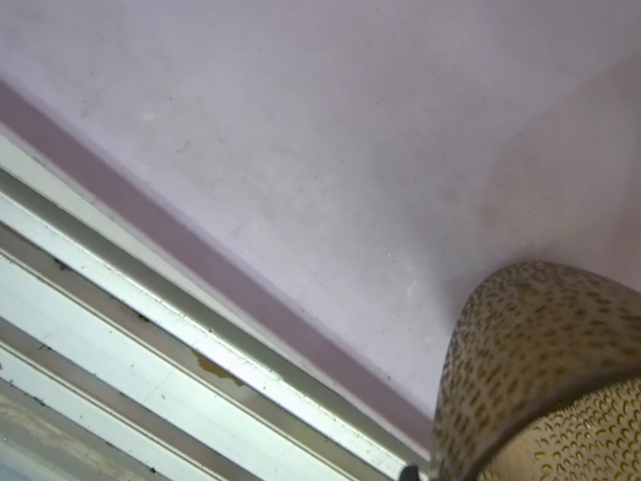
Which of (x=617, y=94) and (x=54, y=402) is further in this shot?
(x=54, y=402)

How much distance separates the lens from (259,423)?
198 millimetres

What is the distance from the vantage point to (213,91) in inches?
6.32

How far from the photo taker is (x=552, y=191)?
0.15 m

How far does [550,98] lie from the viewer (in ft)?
0.46

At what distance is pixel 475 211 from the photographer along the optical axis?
0.513 ft

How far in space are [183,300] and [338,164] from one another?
7.1 centimetres

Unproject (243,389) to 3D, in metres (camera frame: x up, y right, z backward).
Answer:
(-0.050, -0.025, -0.195)

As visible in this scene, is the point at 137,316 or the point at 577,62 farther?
the point at 137,316

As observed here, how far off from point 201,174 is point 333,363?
7.3 cm

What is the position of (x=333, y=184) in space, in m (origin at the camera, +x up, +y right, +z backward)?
(0.017, 0.005, -0.163)

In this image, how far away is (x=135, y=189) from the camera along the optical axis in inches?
6.85

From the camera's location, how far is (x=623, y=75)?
0.441 feet

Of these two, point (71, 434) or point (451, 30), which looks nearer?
point (451, 30)

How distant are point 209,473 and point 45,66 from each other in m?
0.14

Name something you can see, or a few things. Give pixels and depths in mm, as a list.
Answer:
- aluminium frame rail [57,259]: 192 mm

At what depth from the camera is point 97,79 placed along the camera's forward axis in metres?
0.17
